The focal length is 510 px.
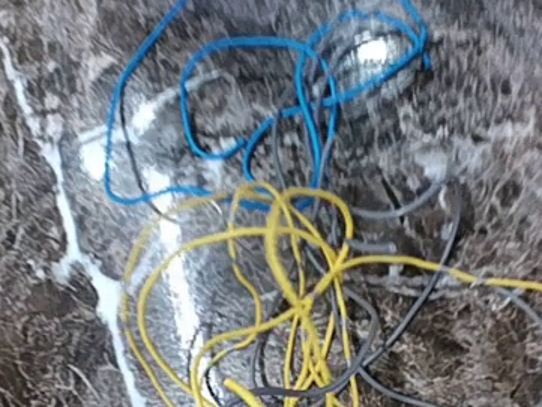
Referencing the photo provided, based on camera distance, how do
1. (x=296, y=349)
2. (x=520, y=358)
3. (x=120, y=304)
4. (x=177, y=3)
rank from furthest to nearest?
(x=177, y=3), (x=120, y=304), (x=296, y=349), (x=520, y=358)

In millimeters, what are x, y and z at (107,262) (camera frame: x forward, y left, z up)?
(198, 65, -23)

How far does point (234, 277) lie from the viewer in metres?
0.182

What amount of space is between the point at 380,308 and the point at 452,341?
0.088 feet

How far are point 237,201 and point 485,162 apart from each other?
8.9cm

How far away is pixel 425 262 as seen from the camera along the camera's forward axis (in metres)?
0.164

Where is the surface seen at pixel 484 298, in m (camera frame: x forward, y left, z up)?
(0.157, -0.070, -0.031)

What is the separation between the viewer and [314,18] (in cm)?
19.4

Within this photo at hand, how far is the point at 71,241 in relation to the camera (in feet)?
0.672

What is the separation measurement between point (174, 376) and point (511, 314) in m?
0.121

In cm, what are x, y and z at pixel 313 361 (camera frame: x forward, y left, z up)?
(16.9, -1.4, -5.3)

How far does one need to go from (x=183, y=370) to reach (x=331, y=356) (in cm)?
5.5

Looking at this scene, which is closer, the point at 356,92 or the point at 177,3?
the point at 356,92

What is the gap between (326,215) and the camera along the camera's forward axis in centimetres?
17.7

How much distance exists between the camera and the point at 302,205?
0.181m

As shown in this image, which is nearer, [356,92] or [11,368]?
[356,92]

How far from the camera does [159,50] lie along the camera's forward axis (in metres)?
0.211

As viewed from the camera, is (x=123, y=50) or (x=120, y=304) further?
(x=123, y=50)

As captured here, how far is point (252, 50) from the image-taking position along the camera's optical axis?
0.199 metres

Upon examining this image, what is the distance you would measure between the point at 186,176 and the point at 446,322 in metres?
0.108

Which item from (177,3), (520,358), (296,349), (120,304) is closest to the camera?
(520,358)

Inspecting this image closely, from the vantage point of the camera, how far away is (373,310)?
0.547 ft

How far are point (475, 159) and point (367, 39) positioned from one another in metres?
0.061
